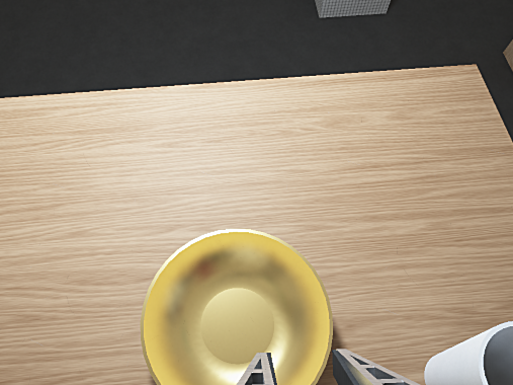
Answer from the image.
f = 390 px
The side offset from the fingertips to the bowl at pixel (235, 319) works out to 26 millimetres left.
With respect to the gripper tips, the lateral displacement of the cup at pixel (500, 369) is 193 millimetres right.
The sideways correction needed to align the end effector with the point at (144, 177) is 133 millimetres left.
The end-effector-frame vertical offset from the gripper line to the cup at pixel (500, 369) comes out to 83 millimetres down.
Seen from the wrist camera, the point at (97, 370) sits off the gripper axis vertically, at 101 millimetres down.
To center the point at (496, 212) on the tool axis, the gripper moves 259 millimetres right and 45 millimetres up.
